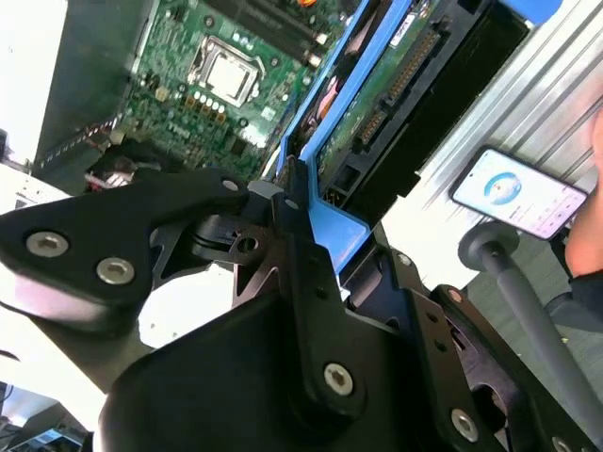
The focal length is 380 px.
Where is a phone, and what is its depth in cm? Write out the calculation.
Location: (497, 185)
Opposite edges: (505, 222), (531, 166)
Size in pixels = sqrt((531 - 505)^2 + (222 - 166)^2) = 62 px
True size ≈ 7.8 cm
Depth = focal length * true size / size in pixels = 380 * 7.8 / 62 = 47.8 cm
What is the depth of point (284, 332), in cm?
7.6
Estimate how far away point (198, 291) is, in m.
0.575
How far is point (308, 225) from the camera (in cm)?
11.3
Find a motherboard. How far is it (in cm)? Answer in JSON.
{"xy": [224, 68], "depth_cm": 38.7}
